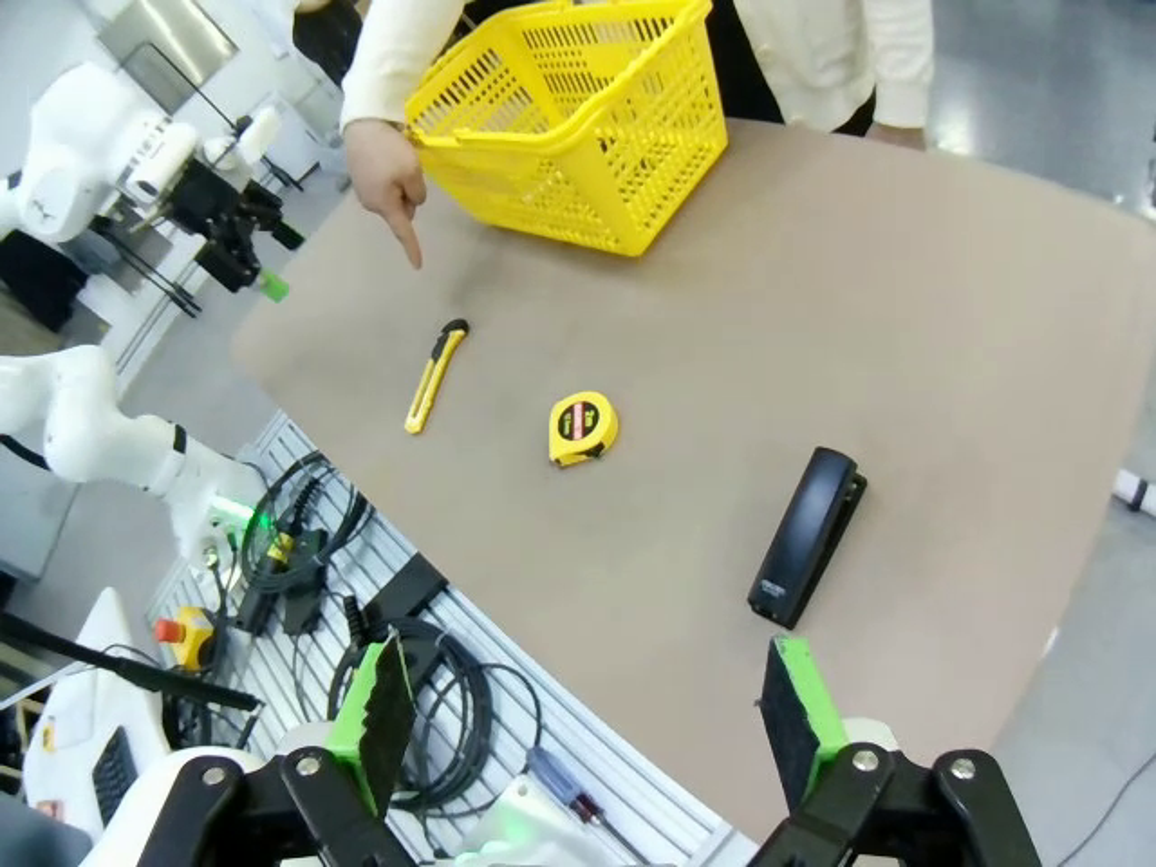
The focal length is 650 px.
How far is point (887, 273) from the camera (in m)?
0.497
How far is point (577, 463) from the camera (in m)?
0.555
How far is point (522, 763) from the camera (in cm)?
59.9
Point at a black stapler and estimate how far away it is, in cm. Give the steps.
Position in the image: (806, 535)
Endpoints: (766, 617), (846, 457)
Apparent size = sqrt((846 - 766)^2 + (617 - 457)^2) = 179 px
Real size: about 11.4 cm
Distance from the camera = focal length * real size / apparent size = 650 * 11.4 / 179 = 41.4 cm
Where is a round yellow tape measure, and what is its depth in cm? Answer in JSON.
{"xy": [582, 427], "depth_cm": 54.4}
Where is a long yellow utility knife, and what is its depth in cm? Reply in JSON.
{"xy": [434, 376], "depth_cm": 68.7}
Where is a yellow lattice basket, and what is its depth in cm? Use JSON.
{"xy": [578, 118], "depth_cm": 46.9}
